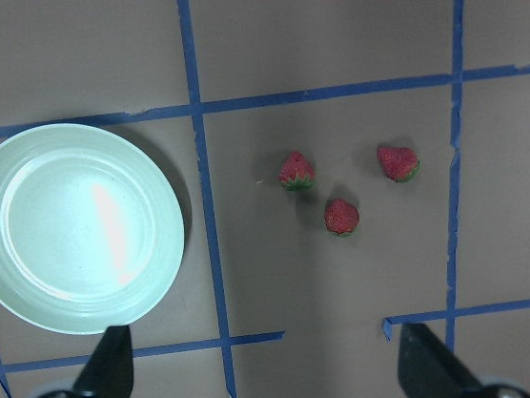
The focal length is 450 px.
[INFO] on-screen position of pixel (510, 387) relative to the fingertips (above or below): below
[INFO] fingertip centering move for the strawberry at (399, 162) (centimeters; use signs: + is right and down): (+13.1, -4.5)
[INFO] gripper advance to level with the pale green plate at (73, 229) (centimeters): 26.0
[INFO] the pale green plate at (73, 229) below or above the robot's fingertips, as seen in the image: above
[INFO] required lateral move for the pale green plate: left
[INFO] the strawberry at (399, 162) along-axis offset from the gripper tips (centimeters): 25.5
